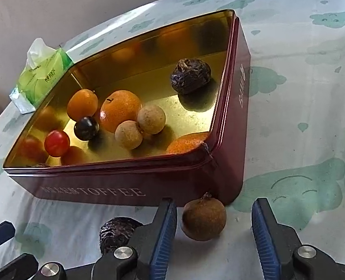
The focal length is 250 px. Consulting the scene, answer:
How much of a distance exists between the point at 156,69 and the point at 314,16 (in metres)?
0.202

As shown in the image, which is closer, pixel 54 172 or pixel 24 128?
pixel 54 172

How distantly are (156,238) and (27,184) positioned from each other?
0.634 ft

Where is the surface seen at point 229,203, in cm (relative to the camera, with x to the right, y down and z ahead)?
(3.3, 3.7, 14.1)

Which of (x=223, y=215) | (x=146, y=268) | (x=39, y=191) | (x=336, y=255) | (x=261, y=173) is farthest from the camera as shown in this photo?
(x=39, y=191)

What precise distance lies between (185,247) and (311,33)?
0.238 meters

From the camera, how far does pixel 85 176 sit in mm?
155

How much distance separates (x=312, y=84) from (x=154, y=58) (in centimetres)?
18.0

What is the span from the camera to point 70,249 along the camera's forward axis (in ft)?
0.573

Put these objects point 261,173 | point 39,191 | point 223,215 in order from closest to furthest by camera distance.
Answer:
point 223,215
point 261,173
point 39,191

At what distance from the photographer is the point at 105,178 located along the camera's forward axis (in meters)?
0.149

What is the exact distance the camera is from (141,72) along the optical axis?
0.305m

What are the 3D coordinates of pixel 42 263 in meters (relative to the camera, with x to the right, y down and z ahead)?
(-0.118, 0.105, 0.179)

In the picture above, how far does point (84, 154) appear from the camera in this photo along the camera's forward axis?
0.816 ft

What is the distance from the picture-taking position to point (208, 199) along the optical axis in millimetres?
127

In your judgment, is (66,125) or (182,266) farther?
(66,125)

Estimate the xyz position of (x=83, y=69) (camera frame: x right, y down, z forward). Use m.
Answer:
(-0.124, -0.095, 0.319)

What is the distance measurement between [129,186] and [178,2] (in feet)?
1.483

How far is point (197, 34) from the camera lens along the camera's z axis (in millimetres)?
244

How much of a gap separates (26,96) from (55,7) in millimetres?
680

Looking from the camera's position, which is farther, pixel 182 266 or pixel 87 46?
pixel 87 46

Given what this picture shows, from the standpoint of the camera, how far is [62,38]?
0.990m

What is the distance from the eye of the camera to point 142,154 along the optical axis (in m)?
0.206
